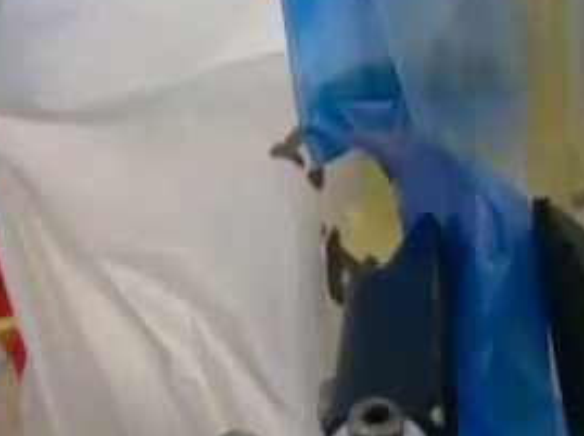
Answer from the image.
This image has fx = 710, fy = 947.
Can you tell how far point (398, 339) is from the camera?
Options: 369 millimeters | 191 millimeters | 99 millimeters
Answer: 99 millimeters
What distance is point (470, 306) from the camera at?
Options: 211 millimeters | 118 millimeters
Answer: 118 millimeters
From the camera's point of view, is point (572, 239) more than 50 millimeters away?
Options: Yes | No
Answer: Yes
